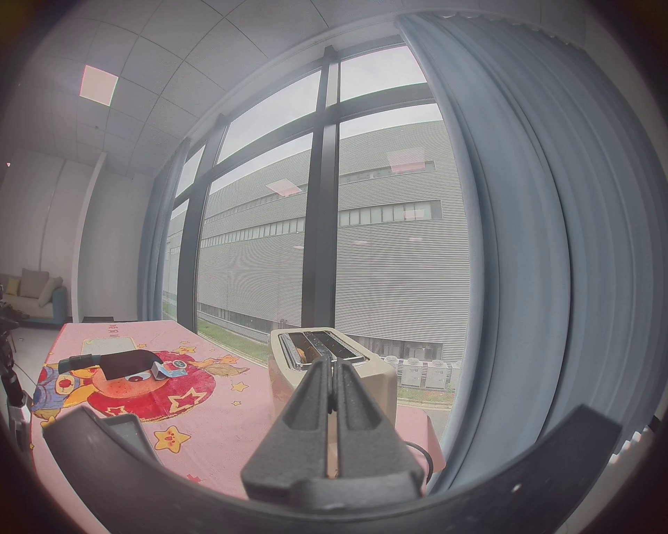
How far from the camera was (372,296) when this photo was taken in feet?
2.28

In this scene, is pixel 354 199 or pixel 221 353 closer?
pixel 221 353

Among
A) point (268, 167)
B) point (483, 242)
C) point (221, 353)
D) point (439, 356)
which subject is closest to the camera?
point (483, 242)

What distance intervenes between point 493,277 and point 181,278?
2038mm

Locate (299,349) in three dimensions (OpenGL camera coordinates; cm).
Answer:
(-4.7, -11.3, -22.9)

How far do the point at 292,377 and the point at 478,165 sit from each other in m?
0.60

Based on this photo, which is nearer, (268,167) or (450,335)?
(450,335)

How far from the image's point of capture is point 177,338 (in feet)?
1.72

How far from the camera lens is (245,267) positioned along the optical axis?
110.6 centimetres

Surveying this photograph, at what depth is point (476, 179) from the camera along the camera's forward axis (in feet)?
1.20

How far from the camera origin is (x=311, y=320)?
2.303 feet

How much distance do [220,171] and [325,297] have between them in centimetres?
159.6

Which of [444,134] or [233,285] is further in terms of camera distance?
[233,285]

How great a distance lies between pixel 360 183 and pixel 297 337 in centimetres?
70.9

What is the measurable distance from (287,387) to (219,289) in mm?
1388

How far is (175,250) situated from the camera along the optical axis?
1.68 meters

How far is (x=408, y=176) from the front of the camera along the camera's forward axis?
667mm

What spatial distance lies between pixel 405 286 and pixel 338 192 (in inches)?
20.22

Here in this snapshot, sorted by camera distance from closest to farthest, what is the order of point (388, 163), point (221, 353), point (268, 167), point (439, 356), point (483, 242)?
point (483, 242) → point (221, 353) → point (439, 356) → point (388, 163) → point (268, 167)

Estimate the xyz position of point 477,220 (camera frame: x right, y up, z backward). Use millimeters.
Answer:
(351, 112, -361)

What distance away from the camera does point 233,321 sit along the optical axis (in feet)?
3.73

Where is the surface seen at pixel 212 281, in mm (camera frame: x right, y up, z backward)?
(-995, -123, -1303)

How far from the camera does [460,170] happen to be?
0.39 m
